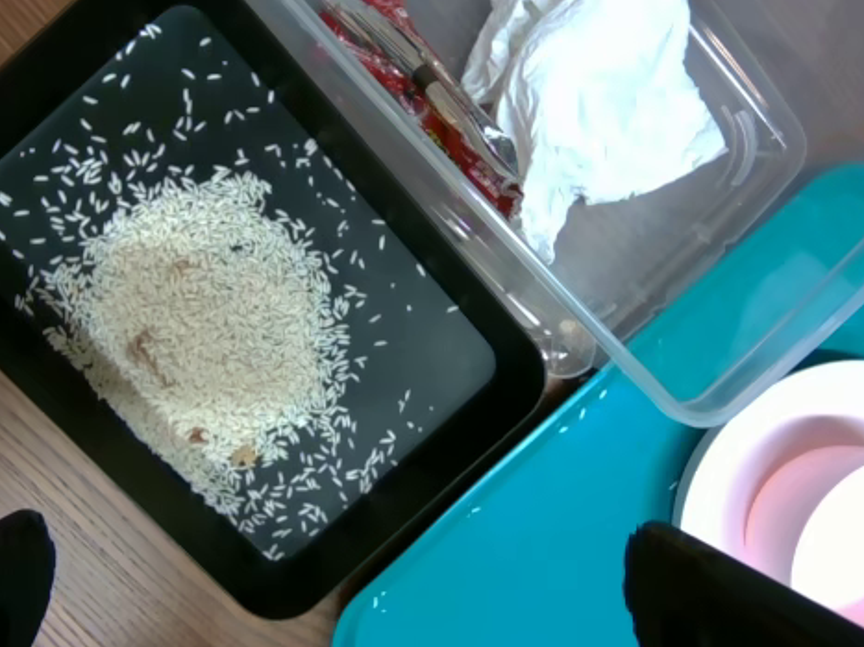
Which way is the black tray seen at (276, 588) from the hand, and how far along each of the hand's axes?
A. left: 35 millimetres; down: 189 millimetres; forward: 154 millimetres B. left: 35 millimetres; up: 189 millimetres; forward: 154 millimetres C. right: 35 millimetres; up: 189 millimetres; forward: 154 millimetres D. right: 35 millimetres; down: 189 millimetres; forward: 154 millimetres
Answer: A. left: 35 millimetres; down: 189 millimetres; forward: 154 millimetres
